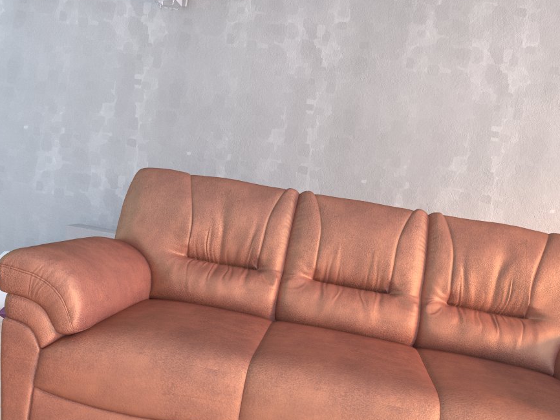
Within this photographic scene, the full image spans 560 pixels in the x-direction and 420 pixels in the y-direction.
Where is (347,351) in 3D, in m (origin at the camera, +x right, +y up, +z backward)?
(0.23, -0.47, -1.92)

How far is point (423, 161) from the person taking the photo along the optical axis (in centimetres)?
329

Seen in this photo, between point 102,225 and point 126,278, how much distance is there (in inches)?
59.7

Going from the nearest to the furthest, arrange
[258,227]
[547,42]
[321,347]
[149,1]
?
[321,347] < [258,227] < [547,42] < [149,1]

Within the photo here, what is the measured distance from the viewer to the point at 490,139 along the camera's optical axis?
3245 millimetres

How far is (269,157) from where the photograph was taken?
11.1 ft

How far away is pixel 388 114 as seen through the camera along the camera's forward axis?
10.8ft

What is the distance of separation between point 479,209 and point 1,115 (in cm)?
294

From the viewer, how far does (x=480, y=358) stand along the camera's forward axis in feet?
7.09

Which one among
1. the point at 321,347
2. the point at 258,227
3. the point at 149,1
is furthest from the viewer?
the point at 149,1

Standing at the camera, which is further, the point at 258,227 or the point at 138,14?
the point at 138,14

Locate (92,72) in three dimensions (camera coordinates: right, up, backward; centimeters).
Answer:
(-114, 84, -349)

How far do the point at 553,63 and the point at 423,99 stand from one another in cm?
72

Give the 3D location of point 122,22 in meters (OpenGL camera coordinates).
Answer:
(-0.95, 1.13, -3.46)

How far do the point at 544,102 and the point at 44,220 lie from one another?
303 centimetres

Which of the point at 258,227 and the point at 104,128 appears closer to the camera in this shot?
the point at 258,227

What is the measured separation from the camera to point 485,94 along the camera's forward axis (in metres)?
3.24

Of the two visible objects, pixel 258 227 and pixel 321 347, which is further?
pixel 258 227

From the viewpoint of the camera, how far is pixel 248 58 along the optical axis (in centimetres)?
338

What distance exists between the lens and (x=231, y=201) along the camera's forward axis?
7.95ft

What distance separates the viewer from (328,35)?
10.9 feet

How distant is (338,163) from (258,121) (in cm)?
53

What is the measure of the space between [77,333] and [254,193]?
98 centimetres
